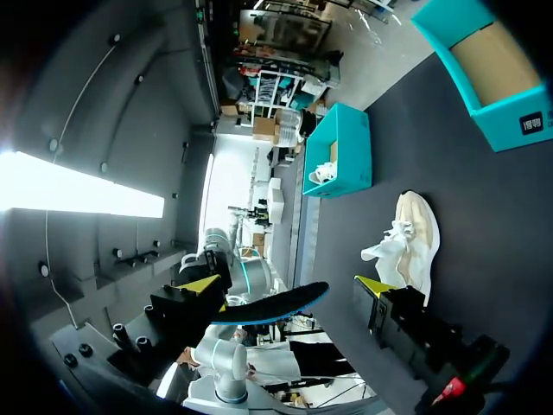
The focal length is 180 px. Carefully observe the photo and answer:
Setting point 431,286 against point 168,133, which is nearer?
point 431,286

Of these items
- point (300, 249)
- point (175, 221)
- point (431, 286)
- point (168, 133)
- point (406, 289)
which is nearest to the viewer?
point (406, 289)

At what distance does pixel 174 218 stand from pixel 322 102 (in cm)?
470.6

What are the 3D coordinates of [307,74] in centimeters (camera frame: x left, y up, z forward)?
(-33.0, 245.3, 253.1)

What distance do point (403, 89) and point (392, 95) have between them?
0.057 meters

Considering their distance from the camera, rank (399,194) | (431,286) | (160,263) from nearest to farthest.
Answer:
(431,286) < (399,194) < (160,263)

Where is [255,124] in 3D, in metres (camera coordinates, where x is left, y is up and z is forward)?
(0.544, 1.439, 2.689)

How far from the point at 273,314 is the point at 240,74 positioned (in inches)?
142.79

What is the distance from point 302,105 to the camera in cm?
340.6

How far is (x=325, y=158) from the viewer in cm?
92.0

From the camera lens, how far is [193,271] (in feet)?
1.042

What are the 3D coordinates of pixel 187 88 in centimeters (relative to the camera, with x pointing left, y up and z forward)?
(228.2, 279.5, 289.1)

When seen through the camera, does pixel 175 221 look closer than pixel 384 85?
No

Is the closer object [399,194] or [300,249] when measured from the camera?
[399,194]

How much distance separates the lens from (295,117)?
9.037 ft

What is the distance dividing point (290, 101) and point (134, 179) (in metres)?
3.559

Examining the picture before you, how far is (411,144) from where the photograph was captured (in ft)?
1.246

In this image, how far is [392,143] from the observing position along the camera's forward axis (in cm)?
45.6

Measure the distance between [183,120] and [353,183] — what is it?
5.016 meters

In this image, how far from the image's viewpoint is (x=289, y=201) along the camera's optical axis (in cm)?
188.6

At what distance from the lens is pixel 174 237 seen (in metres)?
4.331

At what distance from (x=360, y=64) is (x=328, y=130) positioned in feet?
7.213

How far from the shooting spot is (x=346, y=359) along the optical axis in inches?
19.91
